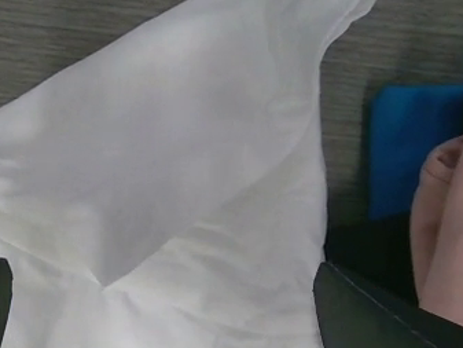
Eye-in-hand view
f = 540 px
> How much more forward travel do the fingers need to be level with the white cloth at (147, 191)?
about 1.7 in
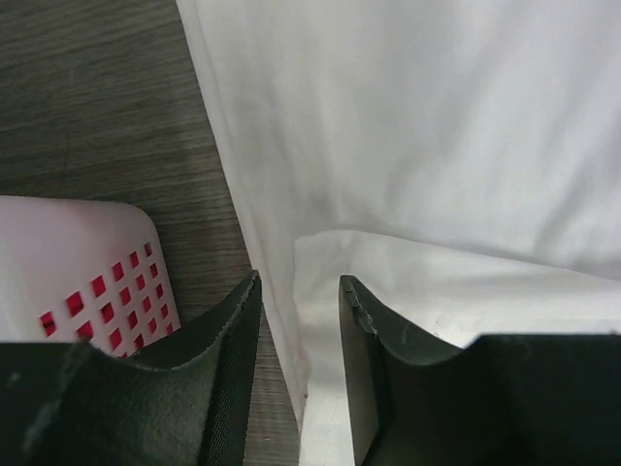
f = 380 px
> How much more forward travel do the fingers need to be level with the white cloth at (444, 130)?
about 1.7 in
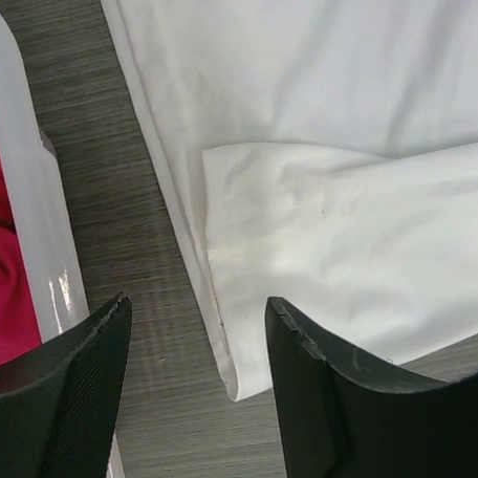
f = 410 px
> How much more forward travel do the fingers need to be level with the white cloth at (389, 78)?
about 4.8 in
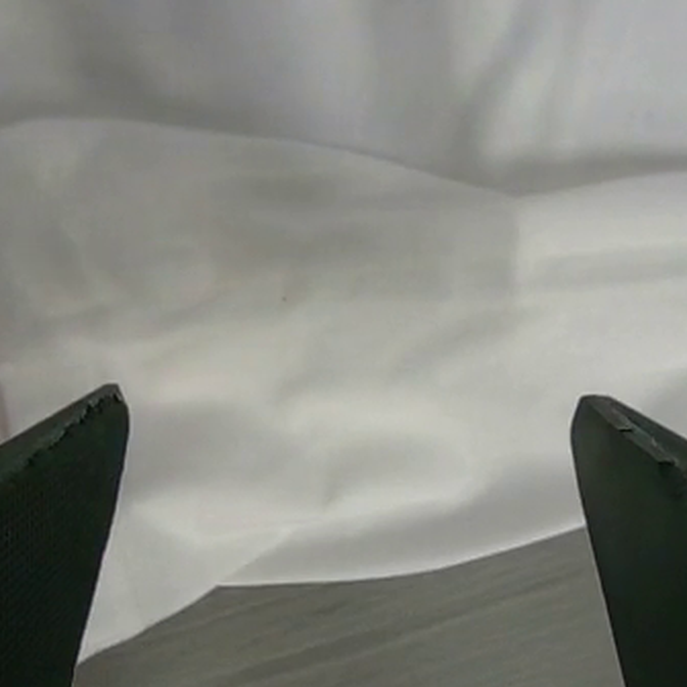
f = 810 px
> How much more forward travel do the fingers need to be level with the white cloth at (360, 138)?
about 2.1 in
